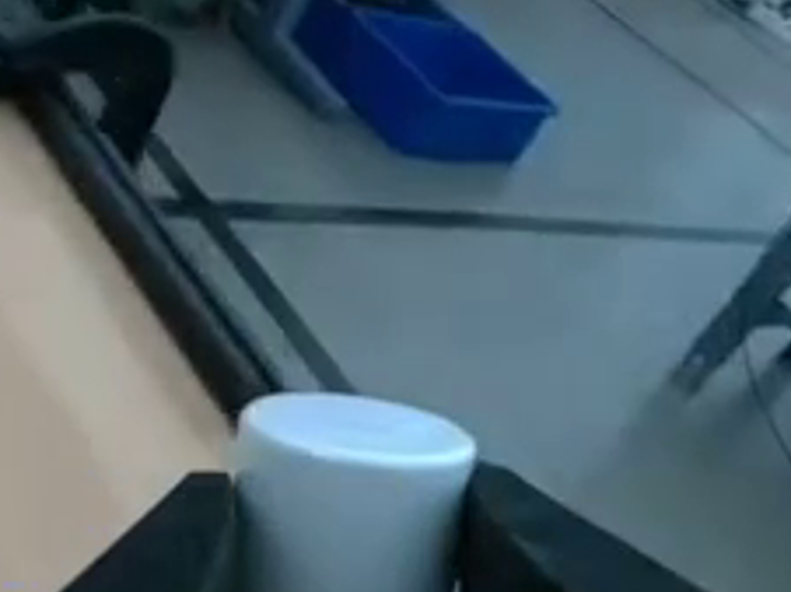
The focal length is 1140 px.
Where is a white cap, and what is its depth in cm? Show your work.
Pixel: (355, 467)
Edge pixels: (240, 509), (454, 548)
Span in the image = √((454 - 240)² + (548 - 509)²) = 218 px
Actual span ≈ 1.9 cm
Depth = focal length × actual span / span in the image = 1140 × 1.9 / 218 = 9.9 cm
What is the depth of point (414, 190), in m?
2.800
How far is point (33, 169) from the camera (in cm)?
51.1
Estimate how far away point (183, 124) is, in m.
2.562
